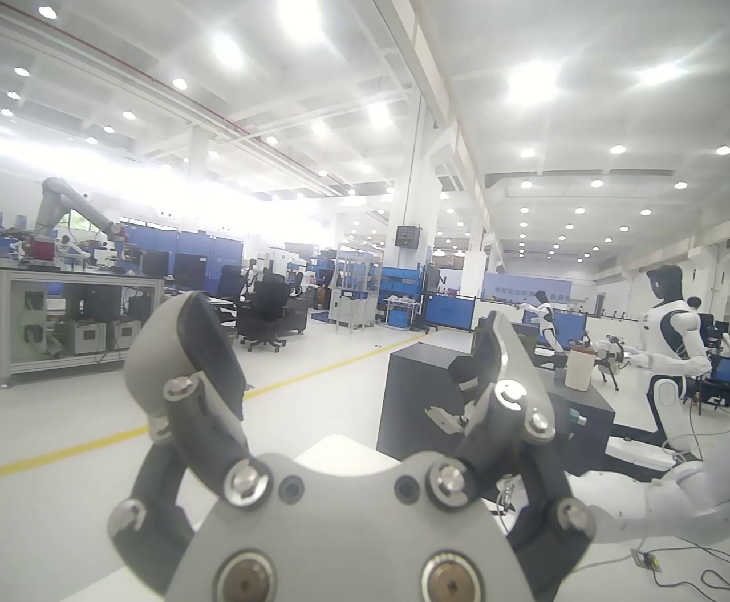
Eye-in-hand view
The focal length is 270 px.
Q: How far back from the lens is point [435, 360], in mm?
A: about 1127 millimeters
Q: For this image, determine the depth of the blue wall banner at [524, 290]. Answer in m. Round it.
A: about 6.56 meters
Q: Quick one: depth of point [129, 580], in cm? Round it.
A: about 39 centimeters
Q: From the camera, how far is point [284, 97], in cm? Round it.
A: about 574 centimeters
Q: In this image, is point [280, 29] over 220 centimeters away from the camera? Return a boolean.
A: true
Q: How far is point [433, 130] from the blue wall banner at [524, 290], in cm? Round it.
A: about 441 centimeters
